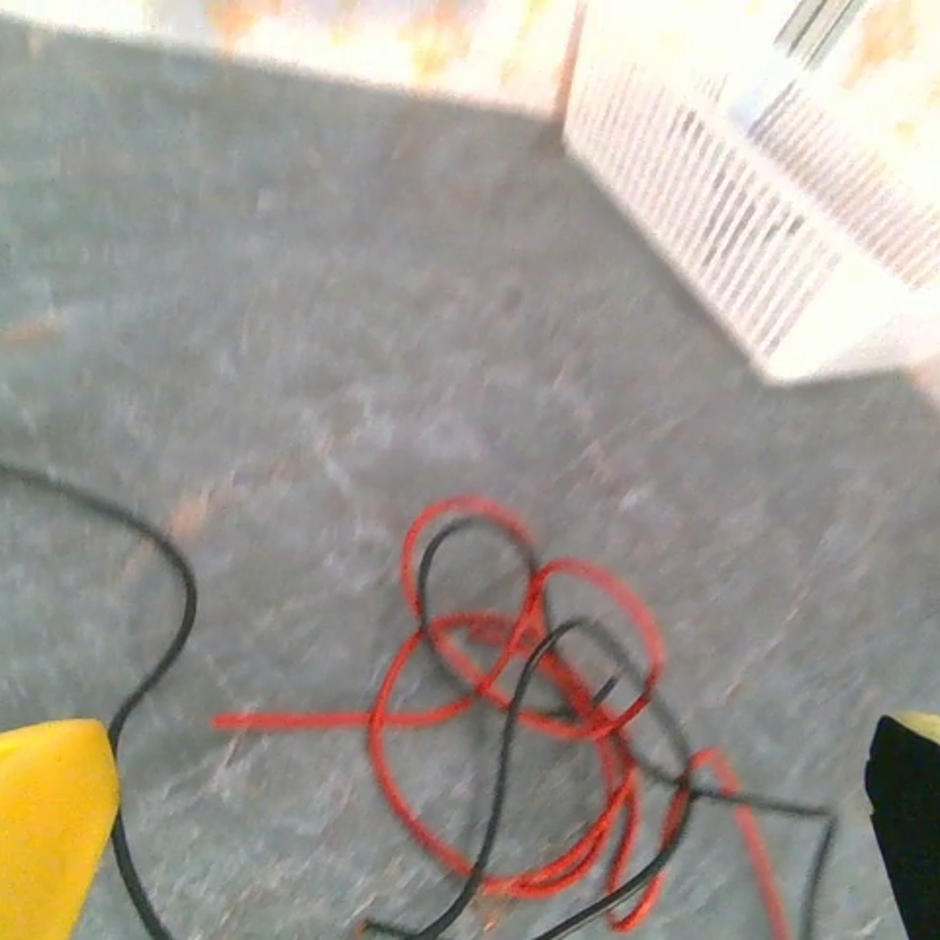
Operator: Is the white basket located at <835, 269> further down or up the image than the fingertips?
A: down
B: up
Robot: B: up
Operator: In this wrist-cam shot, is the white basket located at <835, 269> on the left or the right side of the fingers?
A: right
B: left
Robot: A: right
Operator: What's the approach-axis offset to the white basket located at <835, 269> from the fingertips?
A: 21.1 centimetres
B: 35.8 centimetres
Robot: B: 35.8 centimetres
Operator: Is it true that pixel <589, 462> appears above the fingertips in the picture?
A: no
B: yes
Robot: B: yes
